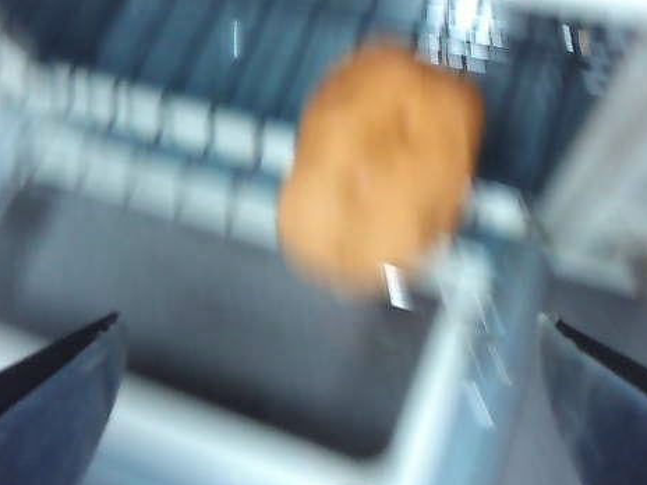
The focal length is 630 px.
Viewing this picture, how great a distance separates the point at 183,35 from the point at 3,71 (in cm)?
9.3

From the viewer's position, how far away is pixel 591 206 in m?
0.21

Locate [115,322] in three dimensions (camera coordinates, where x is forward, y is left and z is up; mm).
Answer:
(124, 40, -15)

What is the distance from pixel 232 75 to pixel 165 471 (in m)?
0.20

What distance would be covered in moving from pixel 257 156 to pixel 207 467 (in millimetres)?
134

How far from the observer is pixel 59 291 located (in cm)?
33.2

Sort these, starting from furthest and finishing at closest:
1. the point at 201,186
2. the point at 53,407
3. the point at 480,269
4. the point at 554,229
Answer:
1. the point at 201,186
2. the point at 480,269
3. the point at 554,229
4. the point at 53,407

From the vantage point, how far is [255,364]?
0.31m

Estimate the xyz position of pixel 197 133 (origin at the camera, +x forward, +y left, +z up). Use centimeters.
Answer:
(29.4, 5.9, 5.1)

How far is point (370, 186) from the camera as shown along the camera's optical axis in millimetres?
184

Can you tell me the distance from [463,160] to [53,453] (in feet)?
0.46

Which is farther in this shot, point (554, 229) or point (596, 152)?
point (554, 229)

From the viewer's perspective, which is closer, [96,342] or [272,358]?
[96,342]

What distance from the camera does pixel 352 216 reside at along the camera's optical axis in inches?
7.33

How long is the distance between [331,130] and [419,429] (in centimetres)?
12.8

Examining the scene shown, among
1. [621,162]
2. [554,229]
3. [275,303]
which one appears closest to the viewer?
[621,162]

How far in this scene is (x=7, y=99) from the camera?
32.2 cm

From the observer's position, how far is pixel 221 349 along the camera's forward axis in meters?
0.31

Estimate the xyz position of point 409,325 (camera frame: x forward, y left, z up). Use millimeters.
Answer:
(304, -41, -40)

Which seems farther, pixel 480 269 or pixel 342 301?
pixel 342 301

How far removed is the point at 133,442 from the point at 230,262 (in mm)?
99

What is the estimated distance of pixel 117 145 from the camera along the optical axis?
308mm

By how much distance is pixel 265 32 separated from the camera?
0.34 meters
